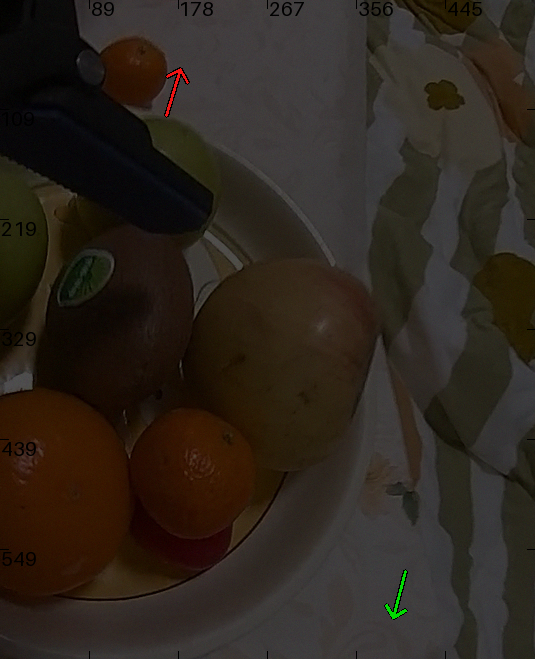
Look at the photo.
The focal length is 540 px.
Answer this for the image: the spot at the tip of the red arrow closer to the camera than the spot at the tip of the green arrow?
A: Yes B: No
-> B
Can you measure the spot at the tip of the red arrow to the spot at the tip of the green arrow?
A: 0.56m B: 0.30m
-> B
